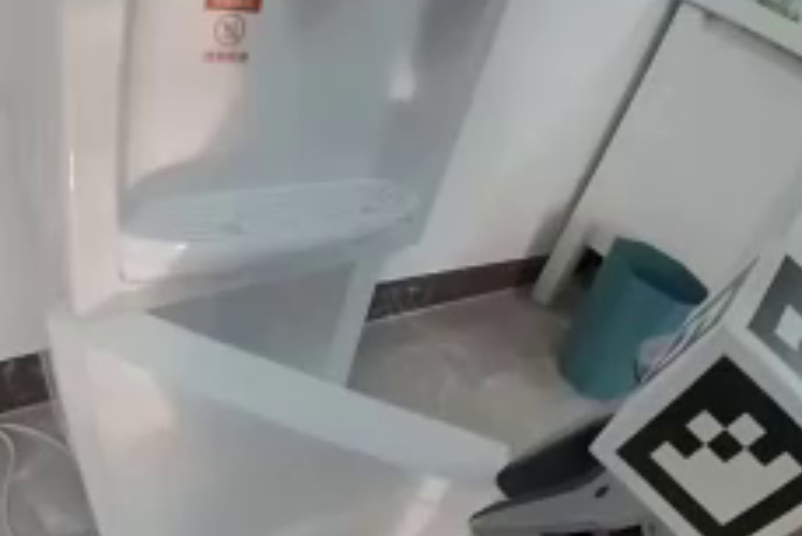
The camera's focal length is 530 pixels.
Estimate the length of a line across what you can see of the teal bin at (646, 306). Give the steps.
True span ≈ 35.4 cm
Edges: (568, 384), (670, 256)
Span in pixels = sqrt((670 - 568)^2 + (384 - 256)^2) = 164 px
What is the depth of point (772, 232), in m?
0.934
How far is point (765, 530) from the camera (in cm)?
15.0
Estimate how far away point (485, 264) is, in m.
1.167
